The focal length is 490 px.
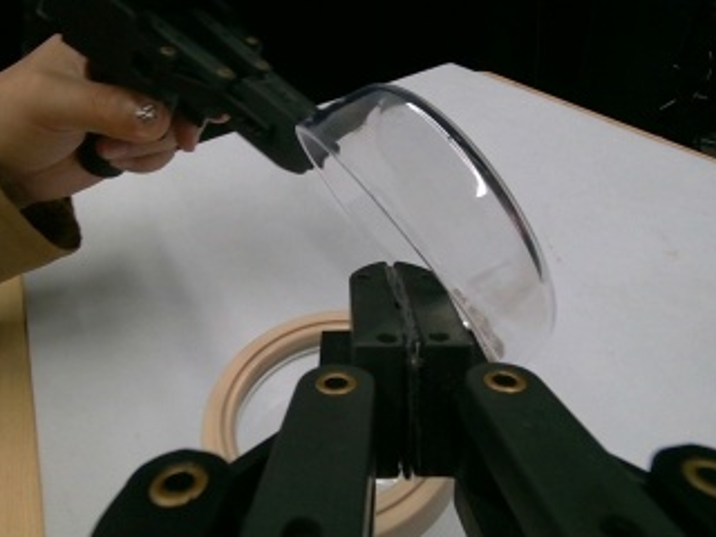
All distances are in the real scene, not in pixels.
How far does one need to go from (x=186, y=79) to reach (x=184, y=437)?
0.169m

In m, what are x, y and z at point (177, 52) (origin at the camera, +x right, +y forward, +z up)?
(-0.069, 0.183, 0.083)

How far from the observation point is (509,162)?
41.0 centimetres

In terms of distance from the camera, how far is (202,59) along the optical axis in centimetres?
18.5

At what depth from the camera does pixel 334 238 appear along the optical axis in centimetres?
35.3

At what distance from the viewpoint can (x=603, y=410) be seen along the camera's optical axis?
0.779 feet

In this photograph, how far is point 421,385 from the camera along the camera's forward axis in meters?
0.075

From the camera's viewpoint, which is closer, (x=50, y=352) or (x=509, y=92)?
(x=50, y=352)

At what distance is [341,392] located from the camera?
0.069 metres

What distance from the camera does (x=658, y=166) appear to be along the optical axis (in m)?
0.388

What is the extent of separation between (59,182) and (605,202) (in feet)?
1.174

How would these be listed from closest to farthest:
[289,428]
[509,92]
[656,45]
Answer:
[289,428] < [509,92] < [656,45]

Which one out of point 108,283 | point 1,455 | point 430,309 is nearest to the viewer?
point 430,309

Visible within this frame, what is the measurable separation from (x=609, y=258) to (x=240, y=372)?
25.8 cm

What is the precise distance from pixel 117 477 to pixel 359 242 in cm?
20.4

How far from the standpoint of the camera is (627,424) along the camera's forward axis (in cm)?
23.1

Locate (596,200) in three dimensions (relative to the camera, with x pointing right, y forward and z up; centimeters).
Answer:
(17.6, 36.1, 5.0)

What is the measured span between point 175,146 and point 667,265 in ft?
0.982

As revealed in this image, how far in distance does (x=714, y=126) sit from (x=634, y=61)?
0.470 metres

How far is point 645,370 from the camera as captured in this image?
0.825 ft

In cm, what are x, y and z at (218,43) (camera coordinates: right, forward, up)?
(-6.4, 21.8, 10.2)

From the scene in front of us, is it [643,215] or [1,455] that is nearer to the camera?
[1,455]

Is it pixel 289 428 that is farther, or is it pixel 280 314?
pixel 280 314
